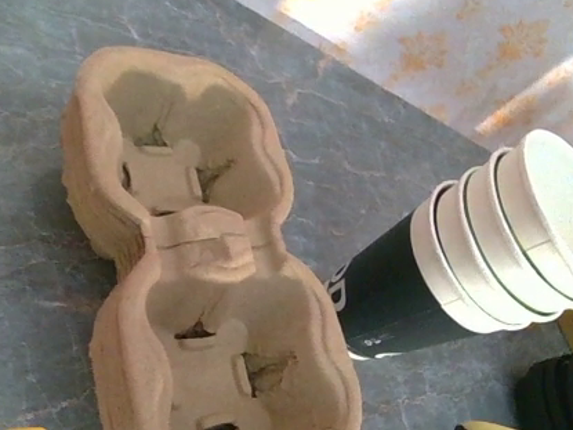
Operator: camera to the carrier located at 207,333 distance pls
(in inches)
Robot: The camera is 10.2 inches from the carrier located at 207,333.
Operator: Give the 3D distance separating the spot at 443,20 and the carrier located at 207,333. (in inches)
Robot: Around 16.2 inches, point to point.
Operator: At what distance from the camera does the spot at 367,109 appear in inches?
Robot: 20.6 inches from the camera.
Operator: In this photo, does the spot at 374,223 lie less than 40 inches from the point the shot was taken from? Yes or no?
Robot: yes
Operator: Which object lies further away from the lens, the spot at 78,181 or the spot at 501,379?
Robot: It would be the spot at 501,379.
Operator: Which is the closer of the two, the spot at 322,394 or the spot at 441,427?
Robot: The spot at 322,394, by the look of it.
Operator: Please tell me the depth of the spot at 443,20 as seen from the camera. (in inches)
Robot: Depth: 21.2 inches.
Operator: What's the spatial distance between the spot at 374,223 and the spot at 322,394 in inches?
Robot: Around 8.9 inches.
